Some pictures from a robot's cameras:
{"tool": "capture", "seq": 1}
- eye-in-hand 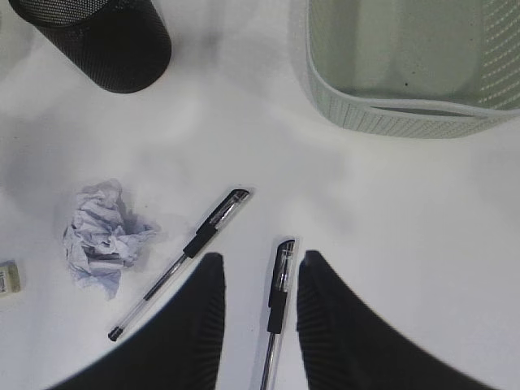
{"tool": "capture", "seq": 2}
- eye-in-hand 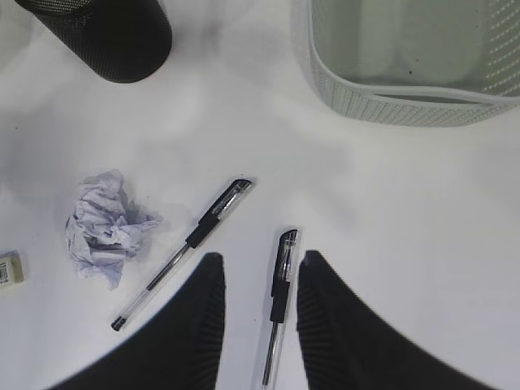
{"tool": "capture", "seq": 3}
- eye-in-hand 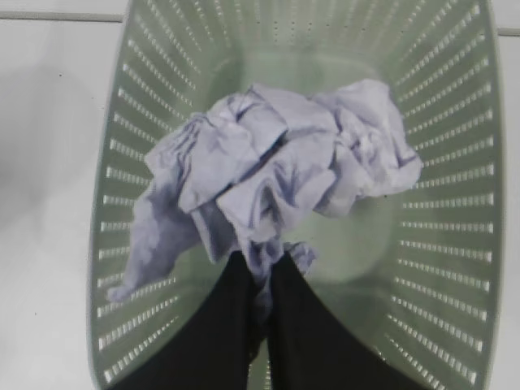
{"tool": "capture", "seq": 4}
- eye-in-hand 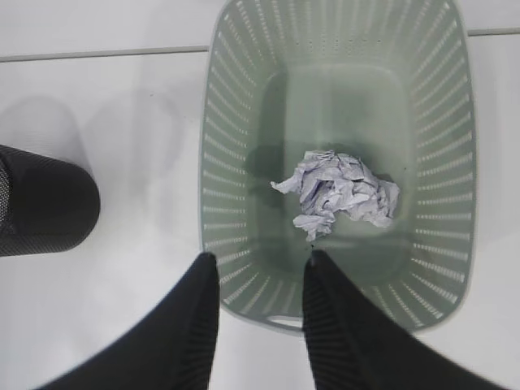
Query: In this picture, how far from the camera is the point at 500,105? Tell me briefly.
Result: Looks like 0.303 meters.
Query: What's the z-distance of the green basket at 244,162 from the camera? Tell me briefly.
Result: Approximately 0.320 meters.
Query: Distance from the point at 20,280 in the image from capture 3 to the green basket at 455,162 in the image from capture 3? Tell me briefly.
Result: Estimated: 0.253 meters.
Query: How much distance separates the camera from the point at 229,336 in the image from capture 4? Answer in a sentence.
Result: It's about 0.315 meters away.
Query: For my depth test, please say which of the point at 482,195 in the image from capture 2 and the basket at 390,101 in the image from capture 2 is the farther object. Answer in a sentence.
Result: The point at 482,195 in the image from capture 2 is further away.
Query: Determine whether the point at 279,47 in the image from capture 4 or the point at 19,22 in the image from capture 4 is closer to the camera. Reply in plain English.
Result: The point at 279,47 in the image from capture 4, by the look of it.
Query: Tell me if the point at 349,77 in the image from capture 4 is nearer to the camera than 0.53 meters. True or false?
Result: True.
